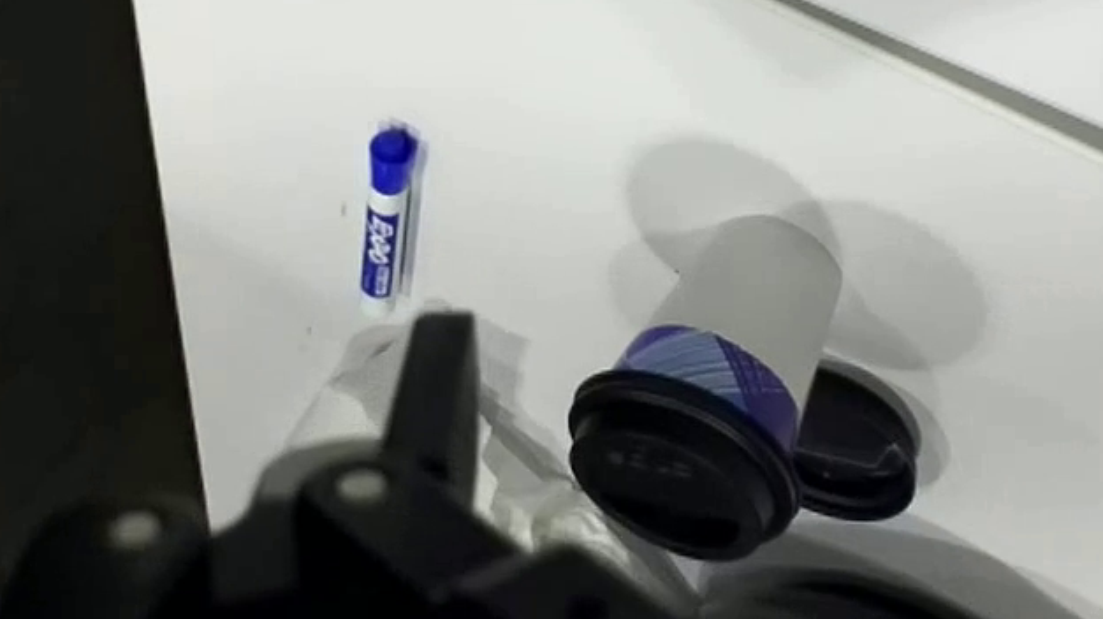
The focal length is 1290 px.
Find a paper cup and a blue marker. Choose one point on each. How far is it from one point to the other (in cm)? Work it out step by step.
Paper cup: at (766, 284), depth: about 43.8 cm
Blue marker: at (384, 217), depth: about 54.6 cm
Difference in the image plane: about 14.7 cm
Depth difference = 54.6 - 43.8 = 10.8 cm
Distance = sqrt(difference in the image plane^2 + depth difference^2) = sqrt(14.7^2 + 10.8^2) = 18.2 cm
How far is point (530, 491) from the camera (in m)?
0.66
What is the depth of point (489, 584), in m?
0.10
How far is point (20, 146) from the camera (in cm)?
155.7
